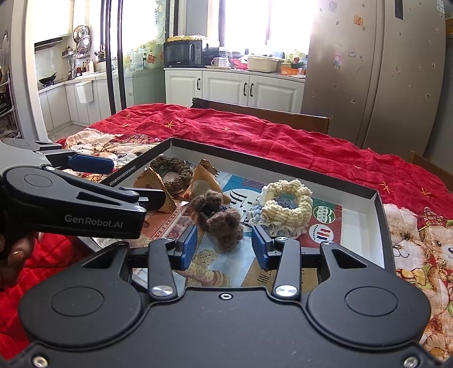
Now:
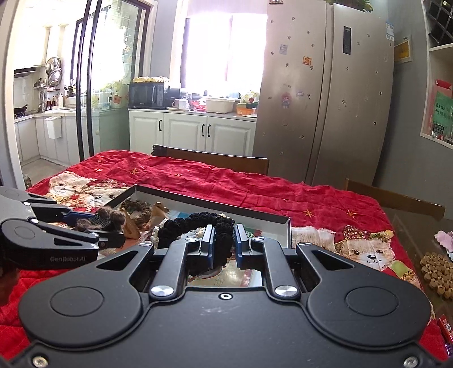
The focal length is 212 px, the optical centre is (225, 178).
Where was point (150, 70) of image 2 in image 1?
[186, 28]
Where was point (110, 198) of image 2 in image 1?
[137, 156]
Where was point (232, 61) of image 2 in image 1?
[274, 20]
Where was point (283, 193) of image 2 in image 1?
[353, 159]
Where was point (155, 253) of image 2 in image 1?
on the gripper
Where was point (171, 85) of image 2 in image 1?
[210, 44]
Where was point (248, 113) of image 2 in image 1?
[294, 73]
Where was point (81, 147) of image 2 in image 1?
[113, 108]
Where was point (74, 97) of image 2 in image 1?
[105, 61]
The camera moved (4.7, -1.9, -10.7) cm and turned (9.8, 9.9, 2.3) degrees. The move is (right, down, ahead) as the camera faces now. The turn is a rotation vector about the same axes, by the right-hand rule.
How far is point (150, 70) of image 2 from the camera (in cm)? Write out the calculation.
Match in image 1: (186, 28)
Lens distortion: too large to triangulate
Estimated depth ≈ 215.3 cm
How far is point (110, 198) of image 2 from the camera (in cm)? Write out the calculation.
Match in image 1: (137, 156)
Lens distortion: too large to triangulate
Estimated depth ≈ 42.7 cm
